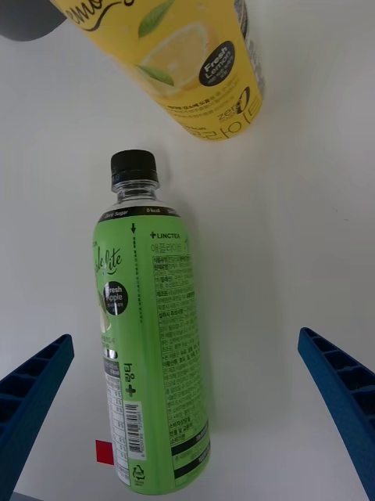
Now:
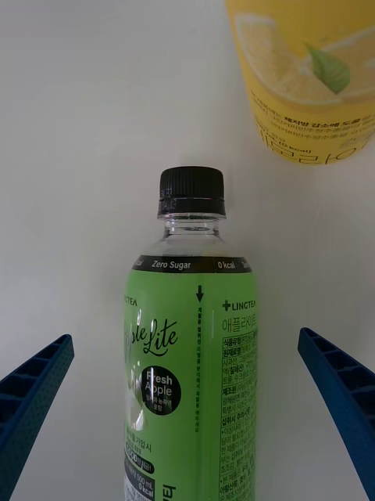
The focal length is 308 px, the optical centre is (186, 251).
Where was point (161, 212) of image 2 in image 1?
[112, 185]
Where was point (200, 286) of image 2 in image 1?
[133, 223]
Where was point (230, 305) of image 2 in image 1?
[155, 235]
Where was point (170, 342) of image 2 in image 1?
[117, 263]
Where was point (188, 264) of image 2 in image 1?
[126, 212]
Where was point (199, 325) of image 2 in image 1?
[135, 248]
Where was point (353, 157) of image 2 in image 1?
[249, 130]
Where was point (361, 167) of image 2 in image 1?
[255, 135]
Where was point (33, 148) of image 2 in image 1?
[33, 163]
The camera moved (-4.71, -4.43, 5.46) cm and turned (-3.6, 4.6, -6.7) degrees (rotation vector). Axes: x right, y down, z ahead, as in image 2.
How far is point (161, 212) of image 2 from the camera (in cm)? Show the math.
Match in image 1: (112, 185)
Lens distortion: small
Corrected for the turn = (112, 185) rotated by (3.6, -4.6, 6.7) degrees = (94, 153)
Disparity in x = 94 - 161 = -67 px
Pixels from centre = 94 - 186 = -92 px
Depth = (focal length · move right - pixels from centre · move ahead) / disparity = (308 · (-4.71) - (-92) · 5.46) / (-67) = (-1450.68 - (-502.32)) / (-67) = -948.36 / (-67) = 14.2 cm
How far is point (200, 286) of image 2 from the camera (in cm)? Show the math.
Match in image 1: (133, 223)
Lens distortion: small
Corrected for the turn = (133, 223) rotated by (3.6, -4.6, 6.7) degrees = (112, 195)
Disparity in y = 195 - 286 = -91 px
Pixels from centre = 195 - 251 = -56 px
Depth = (focal length · move down - pixels from centre · move ahead) / disparity = (308 · (-4.43) - (-56) · 5.46) / (-91) = (-1364.44 - (-305.76)) / (-91) = -1058.68 / (-91) = 11.6 cm
